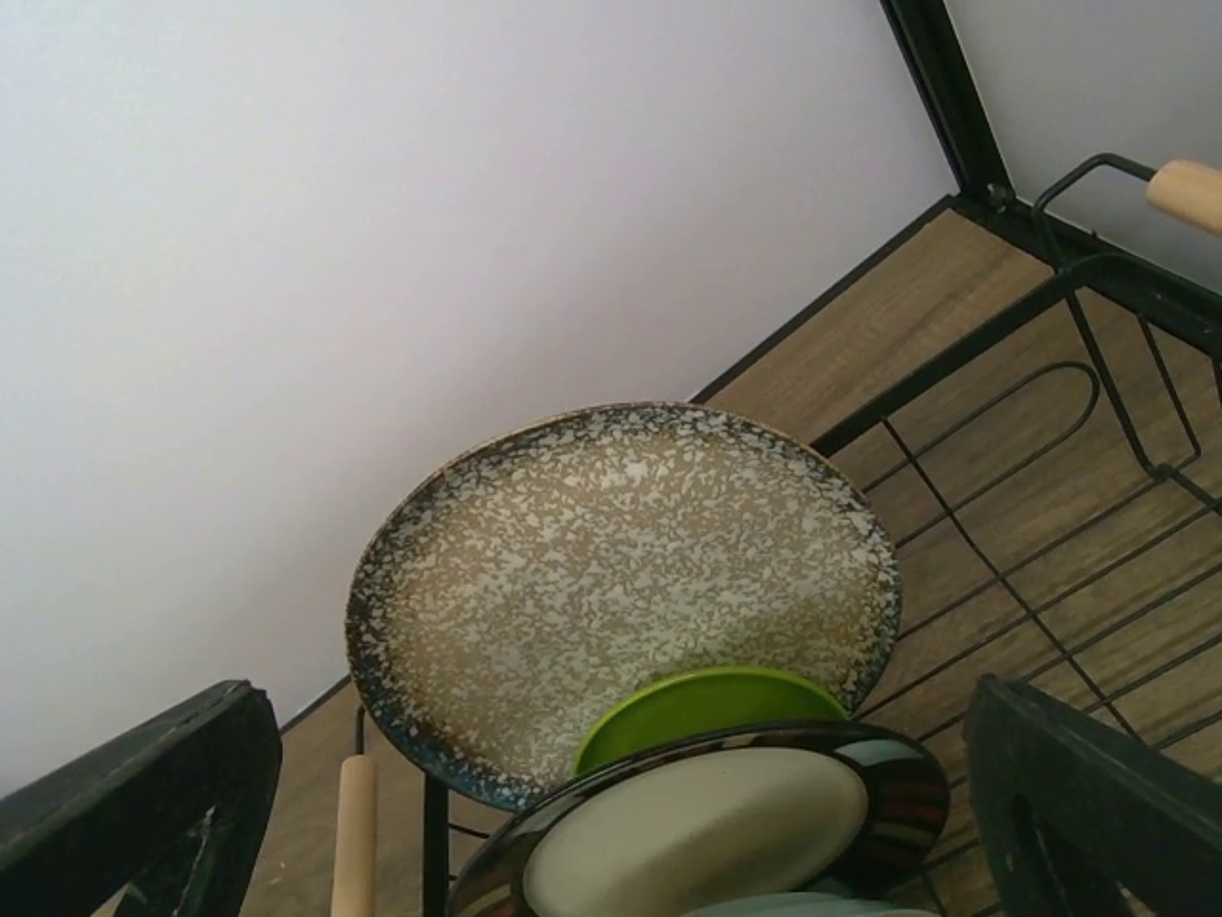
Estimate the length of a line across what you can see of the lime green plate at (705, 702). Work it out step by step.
Real span ≈ 11.6 cm
Opposite edges: (586, 733), (818, 685)
Span in pixels = √((818 - 586)² + (733 - 685)²) = 237 px
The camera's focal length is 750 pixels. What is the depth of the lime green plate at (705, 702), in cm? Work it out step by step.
Distance = focal length × real span / span in pixels = 750 × 11.6 / 237 = 36.7 cm
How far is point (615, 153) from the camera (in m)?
0.576
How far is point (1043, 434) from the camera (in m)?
0.456
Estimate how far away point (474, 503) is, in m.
0.333
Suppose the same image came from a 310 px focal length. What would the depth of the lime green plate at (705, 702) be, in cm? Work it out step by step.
Distance = focal length × real span / span in pixels = 310 × 11.6 / 237 = 15.2 cm
